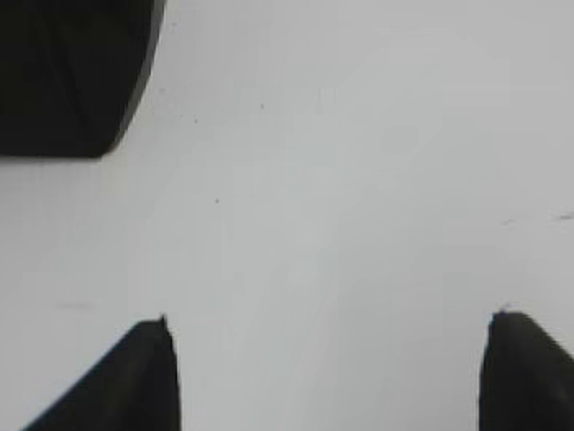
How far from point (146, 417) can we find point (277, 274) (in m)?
0.285

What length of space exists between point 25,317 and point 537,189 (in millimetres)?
255

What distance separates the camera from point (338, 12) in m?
0.476

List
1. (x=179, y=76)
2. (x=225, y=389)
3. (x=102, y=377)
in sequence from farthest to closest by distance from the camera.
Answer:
(x=179, y=76)
(x=225, y=389)
(x=102, y=377)

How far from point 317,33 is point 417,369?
0.212 meters

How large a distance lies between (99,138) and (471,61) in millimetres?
207

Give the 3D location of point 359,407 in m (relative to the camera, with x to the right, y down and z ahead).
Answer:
(0.032, 0.083, 0.347)

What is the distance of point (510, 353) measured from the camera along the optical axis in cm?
10.3

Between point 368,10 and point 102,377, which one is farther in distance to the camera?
point 368,10

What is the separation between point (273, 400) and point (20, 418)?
0.359ft

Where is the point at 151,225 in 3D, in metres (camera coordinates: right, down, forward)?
(-0.067, 0.005, 0.408)

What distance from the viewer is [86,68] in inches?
15.77

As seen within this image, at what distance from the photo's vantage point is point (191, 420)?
0.351 meters

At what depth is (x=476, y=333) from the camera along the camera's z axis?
36.1 centimetres

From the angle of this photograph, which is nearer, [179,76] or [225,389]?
[225,389]

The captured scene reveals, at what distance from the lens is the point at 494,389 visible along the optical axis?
111mm

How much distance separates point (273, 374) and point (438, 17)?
0.236m

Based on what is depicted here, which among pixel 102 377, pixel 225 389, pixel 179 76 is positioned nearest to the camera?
pixel 102 377

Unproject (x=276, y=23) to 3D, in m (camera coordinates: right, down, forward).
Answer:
(-0.006, -0.113, 0.475)

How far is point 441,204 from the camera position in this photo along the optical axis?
0.399 metres

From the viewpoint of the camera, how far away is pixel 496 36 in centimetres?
45.5

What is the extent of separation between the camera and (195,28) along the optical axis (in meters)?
0.479

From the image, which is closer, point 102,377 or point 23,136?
point 102,377
